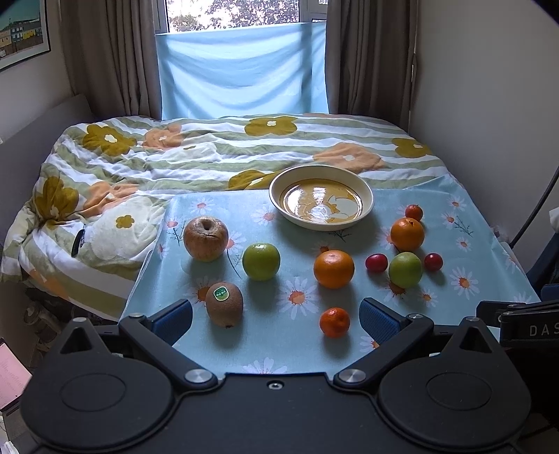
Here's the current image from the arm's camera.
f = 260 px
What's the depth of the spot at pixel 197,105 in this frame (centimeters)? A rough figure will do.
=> 156 cm
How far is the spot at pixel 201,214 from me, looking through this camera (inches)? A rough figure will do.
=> 20 in
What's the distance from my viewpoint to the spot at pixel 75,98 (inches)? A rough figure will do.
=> 43 in
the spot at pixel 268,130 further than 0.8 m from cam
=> yes
